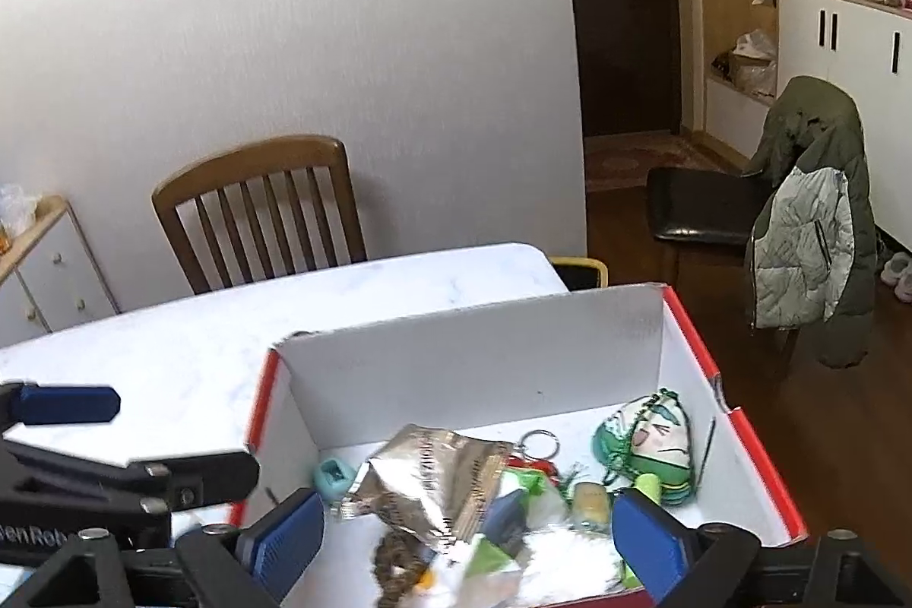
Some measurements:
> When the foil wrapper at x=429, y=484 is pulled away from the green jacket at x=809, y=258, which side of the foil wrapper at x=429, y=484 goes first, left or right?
left
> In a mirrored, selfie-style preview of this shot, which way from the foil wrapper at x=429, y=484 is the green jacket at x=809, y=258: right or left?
left
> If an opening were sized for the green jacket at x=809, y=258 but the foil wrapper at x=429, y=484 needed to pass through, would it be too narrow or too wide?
too wide
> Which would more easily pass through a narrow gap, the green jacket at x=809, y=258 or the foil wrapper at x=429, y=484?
the foil wrapper
